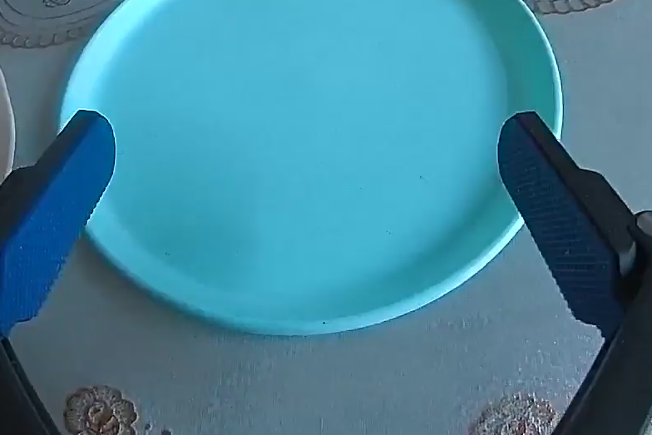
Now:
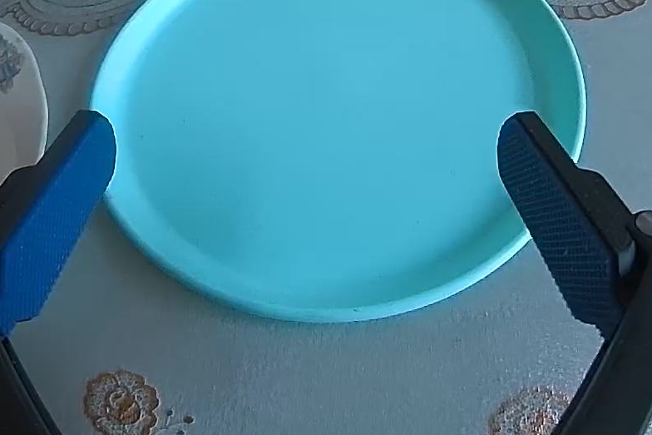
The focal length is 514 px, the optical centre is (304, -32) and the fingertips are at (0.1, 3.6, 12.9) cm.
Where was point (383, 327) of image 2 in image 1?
[358, 337]
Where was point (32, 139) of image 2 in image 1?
[2, 156]
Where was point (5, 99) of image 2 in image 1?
out of view
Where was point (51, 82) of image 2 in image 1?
[21, 97]
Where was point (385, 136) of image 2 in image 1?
[357, 142]
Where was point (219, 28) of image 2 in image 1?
[189, 35]
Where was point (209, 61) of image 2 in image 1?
[178, 70]
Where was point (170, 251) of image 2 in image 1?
[142, 267]
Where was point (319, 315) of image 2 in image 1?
[293, 327]
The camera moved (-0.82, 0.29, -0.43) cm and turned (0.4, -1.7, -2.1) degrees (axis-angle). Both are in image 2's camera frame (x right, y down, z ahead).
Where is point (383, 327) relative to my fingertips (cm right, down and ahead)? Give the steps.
In image 1: (358, 337)
Lens distortion: too large to triangulate
Depth ~ 13.0 cm
Right of the camera ~ 2.5 cm
Down from the camera ~ 11.2 cm
From the fingertips = (right, down, depth) - fingertips = (2.5, 11.2, 13.0) - (0.1, 3.6, 12.9) = (2.4, 7.6, 0.1) cm
Between the fingers? no
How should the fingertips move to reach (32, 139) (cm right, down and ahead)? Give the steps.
In image 1: (2, 156)
Lens distortion: too large to triangulate
Depth ~ 16.0 cm
Right of the camera ~ -9.9 cm
Down from the camera ~ 6.2 cm
From the fingertips = (right, down, depth) - fingertips = (-9.9, 6.2, 16.0) - (0.1, 3.6, 12.9) = (-10.0, 2.6, 3.1) cm
Between the fingers? no
